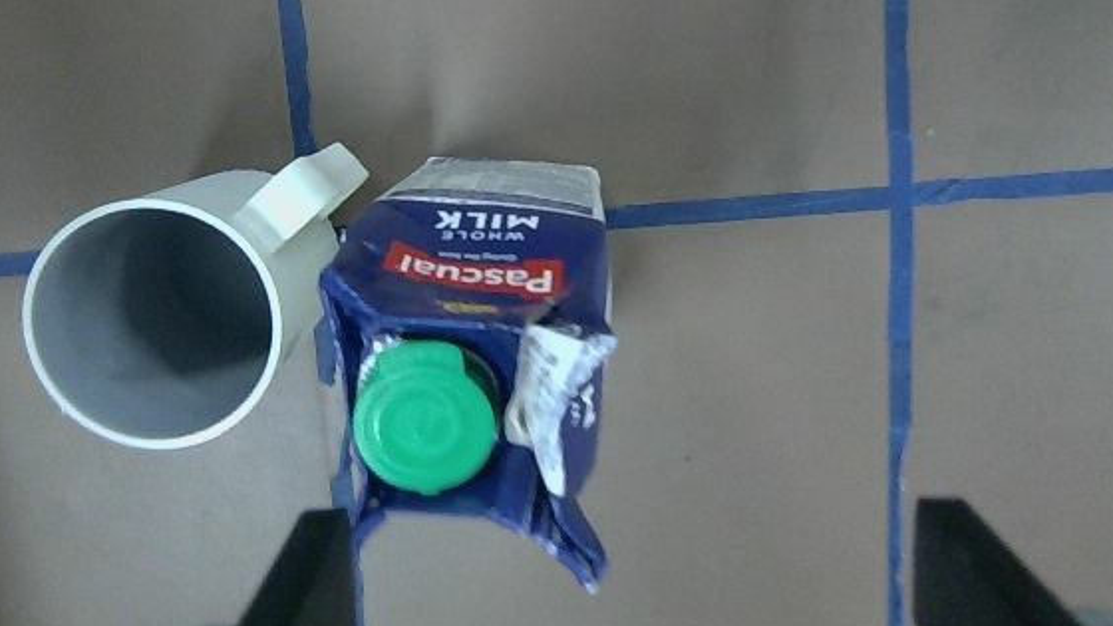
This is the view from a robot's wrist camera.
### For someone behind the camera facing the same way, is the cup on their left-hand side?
yes

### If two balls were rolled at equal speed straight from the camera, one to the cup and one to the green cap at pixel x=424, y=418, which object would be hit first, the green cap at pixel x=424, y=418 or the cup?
the green cap

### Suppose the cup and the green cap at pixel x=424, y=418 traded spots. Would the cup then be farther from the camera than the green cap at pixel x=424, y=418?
no

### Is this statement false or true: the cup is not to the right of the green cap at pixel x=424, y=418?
true

